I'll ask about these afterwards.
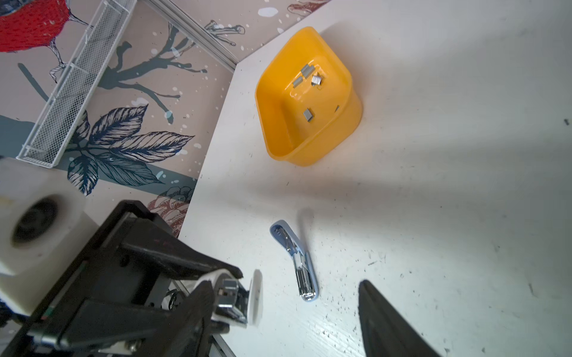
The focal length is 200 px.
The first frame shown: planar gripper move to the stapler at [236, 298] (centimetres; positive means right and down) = [-2.8, +2.9]
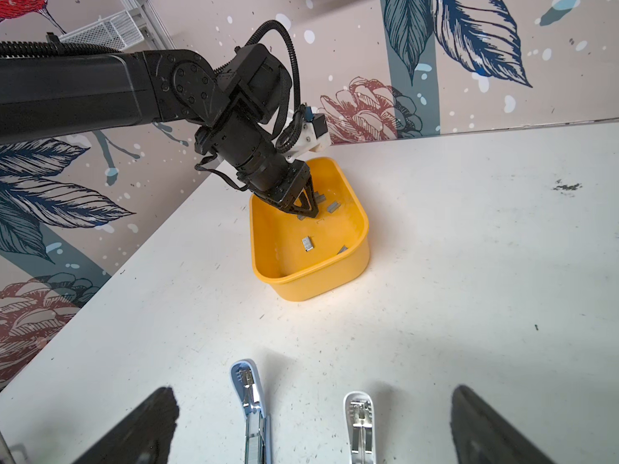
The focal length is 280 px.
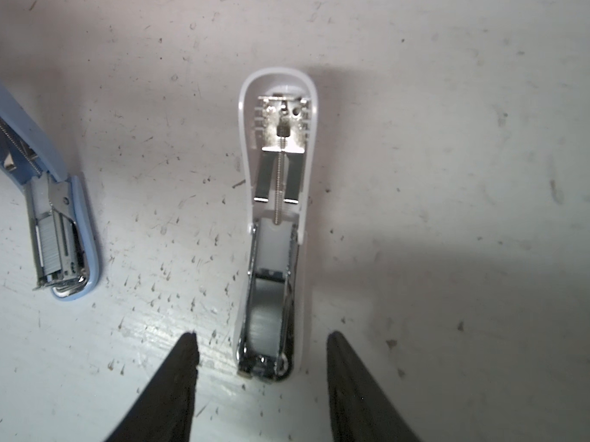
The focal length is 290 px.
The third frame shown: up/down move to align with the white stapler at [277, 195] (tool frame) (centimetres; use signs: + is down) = -3.2
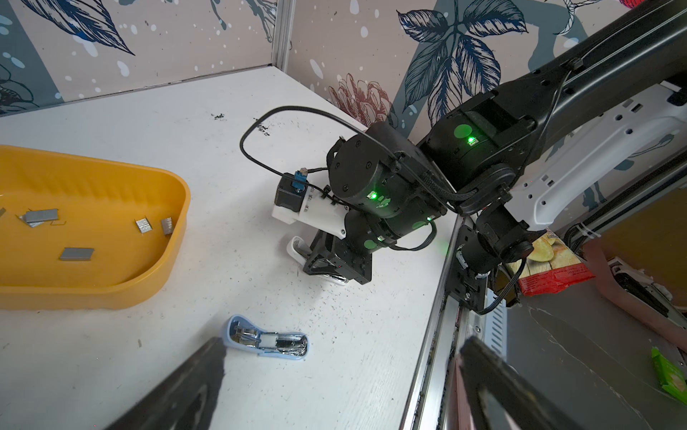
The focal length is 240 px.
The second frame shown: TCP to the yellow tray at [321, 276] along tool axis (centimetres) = 23.2
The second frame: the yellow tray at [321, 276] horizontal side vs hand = right
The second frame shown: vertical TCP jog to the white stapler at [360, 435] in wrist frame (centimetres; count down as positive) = +16.5
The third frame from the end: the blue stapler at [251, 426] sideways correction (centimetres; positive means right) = -6.1
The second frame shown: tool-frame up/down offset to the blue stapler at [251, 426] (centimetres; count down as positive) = +20.2
